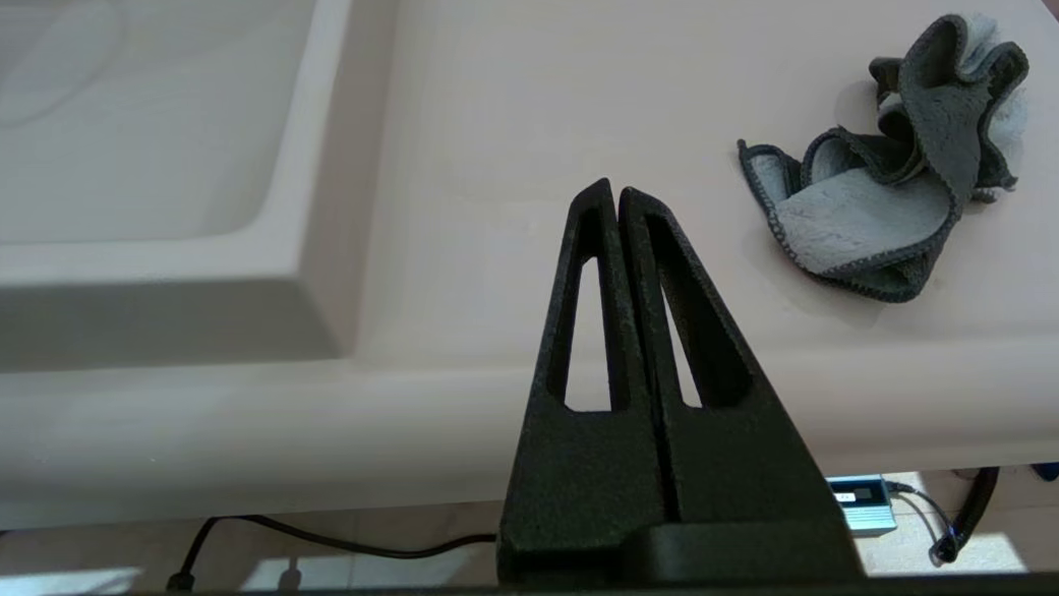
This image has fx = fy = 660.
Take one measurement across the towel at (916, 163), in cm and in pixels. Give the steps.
Actual span ~ 12.1 cm
Edge pixels: (783, 246), (1020, 100)
Apparent span = sqrt((1020 - 783)**2 + (246 - 100)**2) = 278 px
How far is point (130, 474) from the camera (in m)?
0.22
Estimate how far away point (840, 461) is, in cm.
25.6
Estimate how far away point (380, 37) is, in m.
0.32
